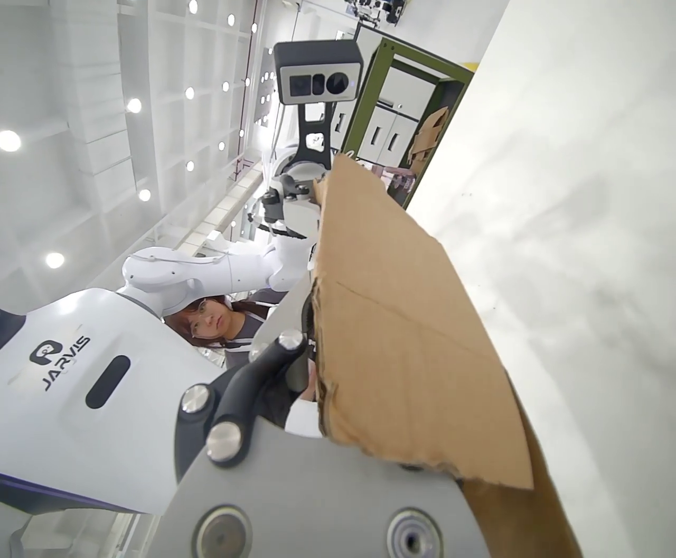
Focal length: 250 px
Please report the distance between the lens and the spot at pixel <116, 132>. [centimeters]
393.0 centimeters.
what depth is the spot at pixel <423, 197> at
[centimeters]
56.4 centimeters.
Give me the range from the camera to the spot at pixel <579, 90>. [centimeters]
23.5 centimeters.
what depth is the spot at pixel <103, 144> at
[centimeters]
379.3 centimeters.
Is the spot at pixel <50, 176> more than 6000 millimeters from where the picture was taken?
No.
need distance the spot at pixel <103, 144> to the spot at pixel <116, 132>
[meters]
0.315 meters.
